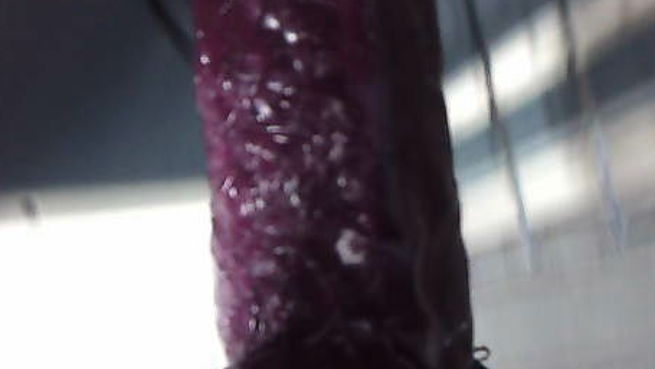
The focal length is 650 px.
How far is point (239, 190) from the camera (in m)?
0.10
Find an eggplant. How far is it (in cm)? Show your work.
Pixel: (327, 219)
Endpoints: (212, 232), (458, 207)
Size in pixels = √((458 − 212)² + (232 − 207)²) = 247 px
Physical size ≈ 3.8 cm
Depth = focal length × physical size / size in pixels = 650 × 3.8 / 247 = 10.0 cm
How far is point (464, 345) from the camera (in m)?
0.11
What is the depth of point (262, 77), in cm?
9.0
